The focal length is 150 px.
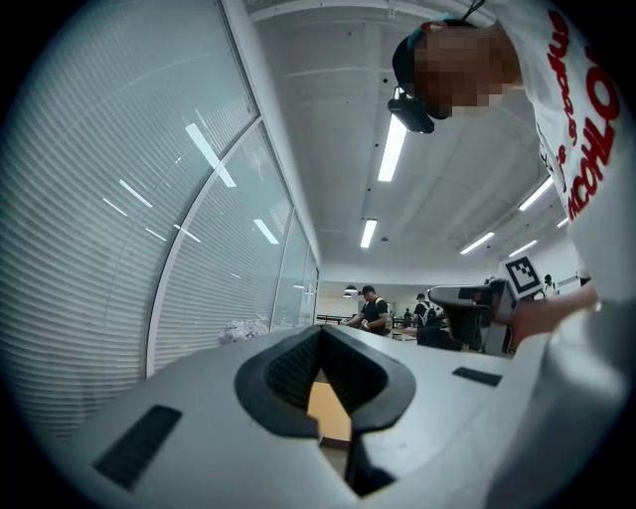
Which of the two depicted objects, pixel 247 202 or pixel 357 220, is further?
pixel 357 220

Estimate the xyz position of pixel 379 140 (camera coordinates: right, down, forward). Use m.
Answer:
(0.943, -1.762, 1.899)

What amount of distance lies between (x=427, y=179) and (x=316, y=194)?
225.1 centimetres

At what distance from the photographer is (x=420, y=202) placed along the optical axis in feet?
9.418

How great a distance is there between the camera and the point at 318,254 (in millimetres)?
3751

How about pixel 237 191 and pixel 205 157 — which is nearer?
pixel 205 157

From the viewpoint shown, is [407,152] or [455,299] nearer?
[455,299]

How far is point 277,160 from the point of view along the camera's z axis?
120.0 centimetres

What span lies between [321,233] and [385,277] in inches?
87.94

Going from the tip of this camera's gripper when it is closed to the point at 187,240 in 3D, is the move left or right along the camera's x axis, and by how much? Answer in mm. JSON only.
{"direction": "left", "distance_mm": 538}

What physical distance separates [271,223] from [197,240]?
0.746 meters

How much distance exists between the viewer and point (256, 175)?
957mm

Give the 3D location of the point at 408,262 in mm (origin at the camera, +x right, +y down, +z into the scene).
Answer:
(2737, 259, 4115)

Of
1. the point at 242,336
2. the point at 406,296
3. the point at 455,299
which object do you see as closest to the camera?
the point at 455,299

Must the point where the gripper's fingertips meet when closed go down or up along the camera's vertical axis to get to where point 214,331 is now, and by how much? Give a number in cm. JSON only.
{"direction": "down", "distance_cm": 34.2}

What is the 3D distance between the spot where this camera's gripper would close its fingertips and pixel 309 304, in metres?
3.044

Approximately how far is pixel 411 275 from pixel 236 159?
476.1 centimetres

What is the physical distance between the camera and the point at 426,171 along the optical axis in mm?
2203

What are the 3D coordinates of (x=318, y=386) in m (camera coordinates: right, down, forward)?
(0.002, 0.667, 0.613)

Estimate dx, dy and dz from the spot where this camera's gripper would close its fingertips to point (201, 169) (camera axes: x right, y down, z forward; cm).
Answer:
(-52.4, -42.9, 40.1)

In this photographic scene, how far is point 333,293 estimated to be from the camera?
17.552ft

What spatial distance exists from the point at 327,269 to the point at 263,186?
3505mm

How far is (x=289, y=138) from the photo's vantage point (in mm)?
1413

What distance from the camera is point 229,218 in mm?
740

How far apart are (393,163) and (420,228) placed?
2883 mm

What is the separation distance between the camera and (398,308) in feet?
16.599

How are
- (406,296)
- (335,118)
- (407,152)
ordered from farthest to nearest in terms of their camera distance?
1. (406,296)
2. (407,152)
3. (335,118)
